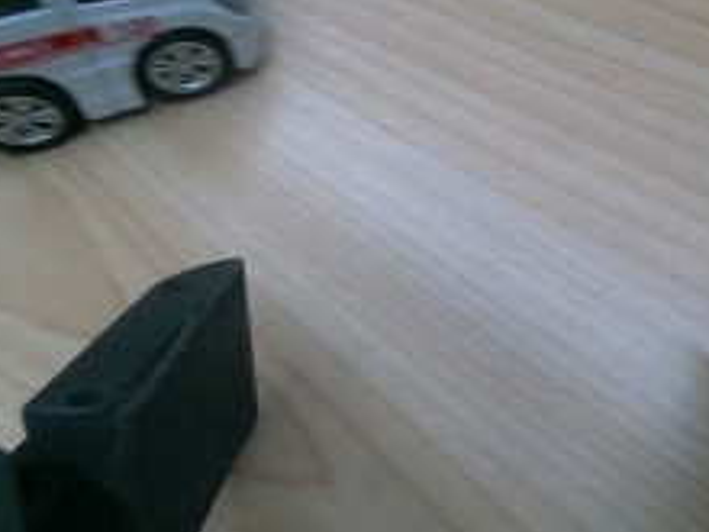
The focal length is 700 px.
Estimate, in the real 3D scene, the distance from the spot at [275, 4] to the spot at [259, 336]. Going straight from the spot at [275, 4] to the spot at [259, 336] covers 7.5 centimetres.
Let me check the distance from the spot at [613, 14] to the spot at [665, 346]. Measured in 3D, the distance from the spot at [613, 14] to the spot at [665, 346] is 7.5 centimetres.
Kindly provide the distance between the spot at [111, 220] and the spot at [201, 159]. The vector from the spot at [111, 220] to the spot at [201, 159] has a length of 1.9 centimetres.
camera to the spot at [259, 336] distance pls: The camera is separated from the spot at [259, 336] by 11.4 centimetres.
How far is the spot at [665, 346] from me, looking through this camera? In this image, the depth of the spot at [665, 346] is roughly 10.6 centimetres.
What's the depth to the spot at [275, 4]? The picture puts the spot at [275, 4] at a depth of 14.9 centimetres.
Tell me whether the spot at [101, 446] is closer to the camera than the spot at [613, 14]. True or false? True.
